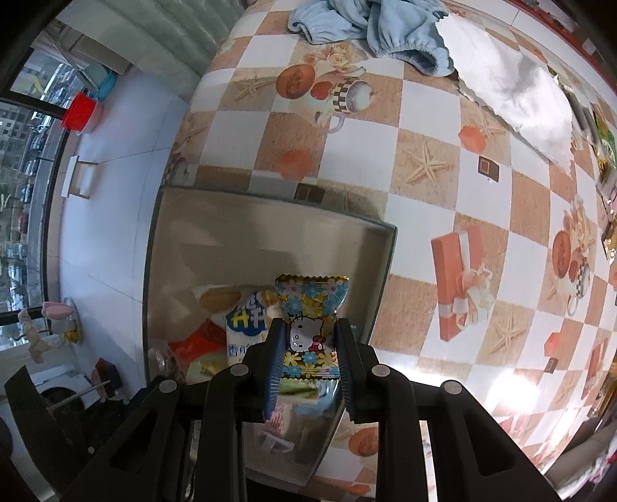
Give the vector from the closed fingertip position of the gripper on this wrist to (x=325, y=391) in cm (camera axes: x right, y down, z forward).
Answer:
(1.1, 6.7, 4.4)

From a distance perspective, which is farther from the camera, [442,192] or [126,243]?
[126,243]

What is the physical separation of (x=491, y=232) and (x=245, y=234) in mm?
214

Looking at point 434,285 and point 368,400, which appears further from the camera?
point 434,285

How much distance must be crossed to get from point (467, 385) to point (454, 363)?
34 millimetres

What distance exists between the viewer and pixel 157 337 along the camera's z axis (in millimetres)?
203

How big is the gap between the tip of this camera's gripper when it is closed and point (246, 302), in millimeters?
52

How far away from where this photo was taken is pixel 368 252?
0.179 metres

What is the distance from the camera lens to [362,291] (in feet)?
0.594

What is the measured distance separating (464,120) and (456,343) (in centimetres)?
20.6

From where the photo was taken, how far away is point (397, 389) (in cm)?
6.5

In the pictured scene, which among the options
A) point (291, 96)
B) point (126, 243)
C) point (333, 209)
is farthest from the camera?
point (126, 243)

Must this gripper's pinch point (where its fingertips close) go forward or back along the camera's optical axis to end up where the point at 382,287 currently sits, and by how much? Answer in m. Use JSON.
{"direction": "forward", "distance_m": 0.039}

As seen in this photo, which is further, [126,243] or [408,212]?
[126,243]

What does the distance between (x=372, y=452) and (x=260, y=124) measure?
350 millimetres

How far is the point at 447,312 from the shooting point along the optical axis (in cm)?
17.3

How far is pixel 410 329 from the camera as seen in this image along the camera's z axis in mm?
179

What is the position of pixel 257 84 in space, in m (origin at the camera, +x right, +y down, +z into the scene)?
(-0.056, -0.186, 0.193)

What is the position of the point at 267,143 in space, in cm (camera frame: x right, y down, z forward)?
(-3.9, -10.8, 19.4)

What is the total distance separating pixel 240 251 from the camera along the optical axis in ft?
0.645

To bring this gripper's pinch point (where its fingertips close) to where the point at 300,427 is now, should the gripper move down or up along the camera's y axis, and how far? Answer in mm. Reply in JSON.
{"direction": "down", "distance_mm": 120}

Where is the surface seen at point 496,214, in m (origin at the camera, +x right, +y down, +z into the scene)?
(0.165, -0.043, 0.160)

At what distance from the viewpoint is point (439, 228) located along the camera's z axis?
172 millimetres

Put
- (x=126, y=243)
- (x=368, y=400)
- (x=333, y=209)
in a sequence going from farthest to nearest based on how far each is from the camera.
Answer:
1. (x=126, y=243)
2. (x=333, y=209)
3. (x=368, y=400)

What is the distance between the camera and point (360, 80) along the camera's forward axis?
17.5 cm

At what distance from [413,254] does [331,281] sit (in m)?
0.097

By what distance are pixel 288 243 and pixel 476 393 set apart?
0.234 m
